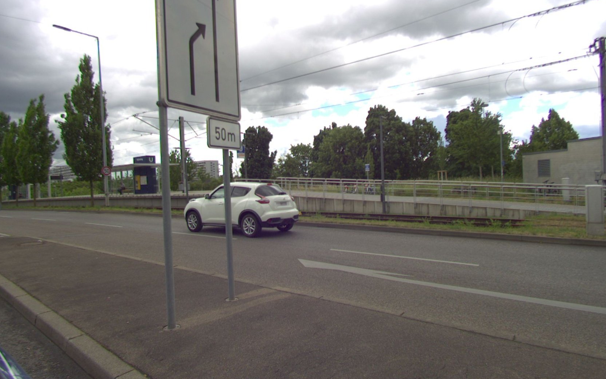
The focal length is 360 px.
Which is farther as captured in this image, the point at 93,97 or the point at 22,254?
the point at 93,97

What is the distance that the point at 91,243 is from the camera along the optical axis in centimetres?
987

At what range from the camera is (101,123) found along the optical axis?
83.6 feet

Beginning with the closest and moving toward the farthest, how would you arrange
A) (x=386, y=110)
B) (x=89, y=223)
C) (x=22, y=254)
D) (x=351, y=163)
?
(x=22, y=254)
(x=89, y=223)
(x=351, y=163)
(x=386, y=110)

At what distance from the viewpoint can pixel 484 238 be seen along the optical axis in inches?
365

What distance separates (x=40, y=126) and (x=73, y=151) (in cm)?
1084

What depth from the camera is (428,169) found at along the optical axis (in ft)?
150

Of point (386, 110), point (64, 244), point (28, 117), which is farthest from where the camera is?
point (386, 110)

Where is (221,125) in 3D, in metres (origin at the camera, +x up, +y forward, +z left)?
(0.71, 4.10, 0.93)

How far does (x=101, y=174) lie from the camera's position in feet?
75.5

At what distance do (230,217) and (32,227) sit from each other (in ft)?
32.5

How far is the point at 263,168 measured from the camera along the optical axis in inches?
2259

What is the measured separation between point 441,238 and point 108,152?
24037 millimetres

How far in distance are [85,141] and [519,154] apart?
38.4m

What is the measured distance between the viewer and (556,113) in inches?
1638

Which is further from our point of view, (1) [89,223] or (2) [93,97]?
(2) [93,97]

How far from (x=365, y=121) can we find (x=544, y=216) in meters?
34.9

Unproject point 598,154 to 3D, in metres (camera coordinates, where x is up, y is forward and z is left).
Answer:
(2.24, 24.24, -19.27)

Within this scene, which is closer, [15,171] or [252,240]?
[252,240]

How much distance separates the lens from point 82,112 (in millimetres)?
24766

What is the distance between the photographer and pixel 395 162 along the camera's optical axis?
43097 mm

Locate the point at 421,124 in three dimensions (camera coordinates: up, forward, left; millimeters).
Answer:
(8331, 48552, -15692)

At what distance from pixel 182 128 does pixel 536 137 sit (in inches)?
1543
